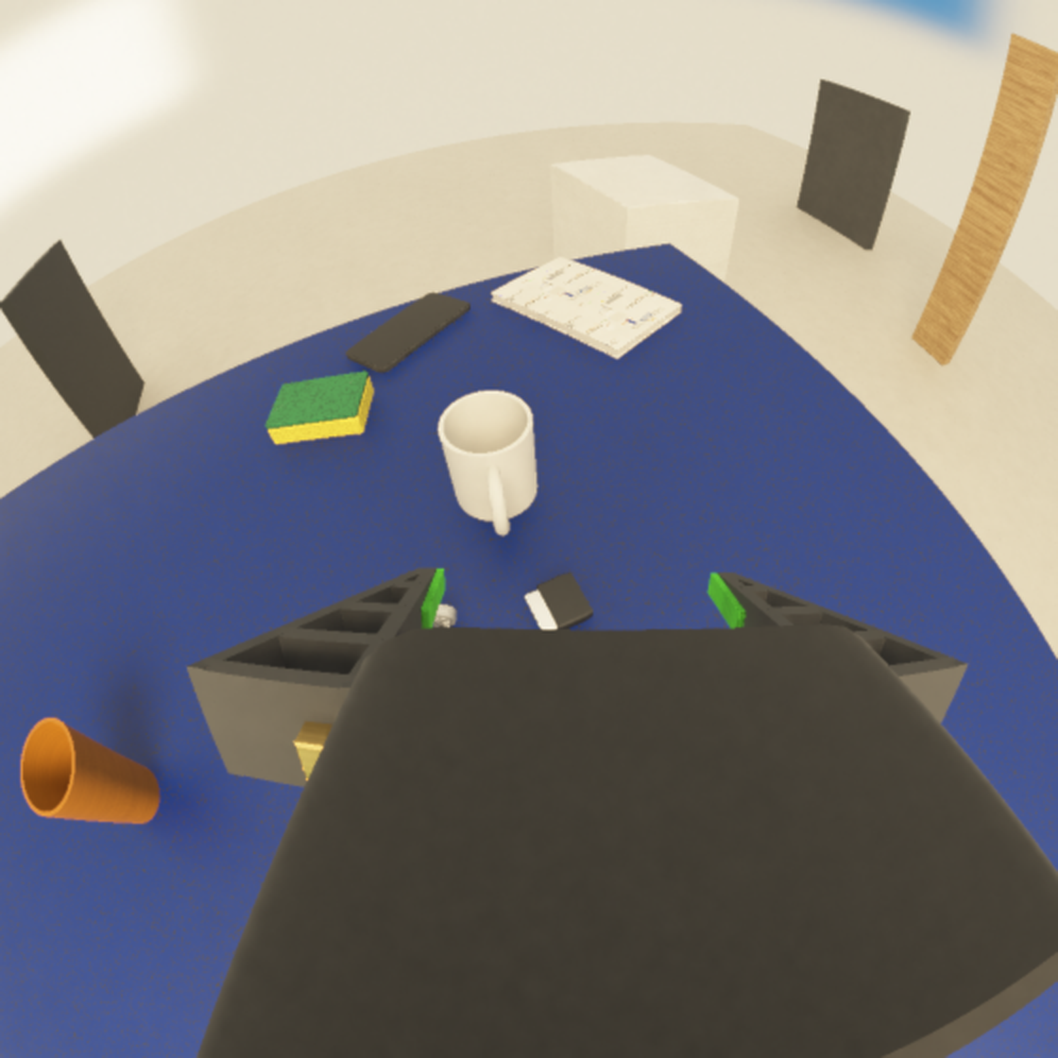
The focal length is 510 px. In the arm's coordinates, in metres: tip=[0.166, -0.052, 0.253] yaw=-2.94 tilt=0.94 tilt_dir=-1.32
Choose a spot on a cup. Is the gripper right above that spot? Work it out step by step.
Cup: pixel (91, 781)
Spot straight below the gripper: (569, 735)
Offset right in the picture ≈ -0.296 m
Offset up in the picture ≈ -0.081 m
Picture right, in the arm's axes = (cos(yaw), sin(yaw)) = (cos(-2.94), sin(-2.94)) = (-0.980, -0.200)
Picture up, in the arm's axes = (-sin(yaw), cos(yaw)) = (0.200, -0.980)
Move = offset right × picture right + offset up × picture up = -0.296 × (-0.980, -0.200) + (-0.081) × (0.200, -0.980) = (0.274, 0.139) m
Goal = tip + move = (0.166, -0.052) + (0.274, 0.139) = (0.440, 0.087) m
Length of the move = √(0.274² + 0.139²) = 0.307 m
Lined up (within 0.02 m)? 0.307 ≥ 0.02, so no
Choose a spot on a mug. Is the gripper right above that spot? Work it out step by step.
Mug: pixel (486, 433)
Spot straight below the gripper: (569, 735)
Offset right in the picture ≈ -0.062 m
Offset up in the picture ≈ 0.231 m
Picture right, in the arm's axes = (cos(yaw), sin(yaw)) = (cos(-2.94), sin(-2.94)) = (-0.980, -0.200)
Picture up, in the arm's axes = (-sin(yaw), cos(yaw)) = (0.200, -0.980)
Move = offset right × picture right + offset up × picture up = -0.062 × (-0.980, -0.200) + 0.231 × (0.200, -0.980) = (0.107, -0.214) m
Goal = tip + move = (0.166, -0.052) + (0.107, -0.214) = (0.273, -0.266) m
Length of the move = √(0.107² + (-0.214)²) = 0.239 m
Lined up (within 0.02 m)? 0.239 ≥ 0.02, so no
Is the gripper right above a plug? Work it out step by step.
Plug: pixel (560, 603)
Spot straight below the gripper: (569, 735)
Offset right in the picture ≈ -0.005 m
Offset up in the picture ≈ 0.090 m
Picture right, in the arm's axes = (cos(yaw), sin(yaw)) = (cos(-2.94), sin(-2.94)) = (-0.980, -0.200)
Picture up, in the arm's axes = (-sin(yaw), cos(yaw)) = (0.200, -0.980)
Move = offset right × picture right + offset up × picture up = -0.005 × (-0.980, -0.200) + 0.090 × (0.200, -0.980) = (0.023, -0.087) m
Goal = tip + move = (0.166, -0.052) + (0.023, -0.087) = (0.189, -0.139) m
Length of the move = √(0.023² + (-0.087)²) = 0.090 m
Lined up (within 0.02 m)? 0.090 ≥ 0.02, so no
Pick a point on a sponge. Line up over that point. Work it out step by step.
Sponge: pixel (320, 409)
Spot straight below the gripper: (569, 735)
Offset right in the picture ≈ -0.230 m
Offset up in the picture ≈ 0.284 m
Picture right, in the arm's axes = (cos(yaw), sin(yaw)) = (cos(-2.94), sin(-2.94)) = (-0.980, -0.200)
Picture up, in the arm's axes = (-sin(yaw), cos(yaw)) = (0.200, -0.980)
Move = offset right × picture right + offset up × picture up = -0.230 × (-0.980, -0.200) + 0.284 × (0.200, -0.980) = (0.282, -0.232) m
Goal = tip + move = (0.166, -0.052) + (0.282, -0.232) = (0.448, -0.284) m
Length of the move = √(0.282² + (-0.232)²) = 0.365 m
Already lined up (within 0.02 m)? 0.365 ≥ 0.02, so no
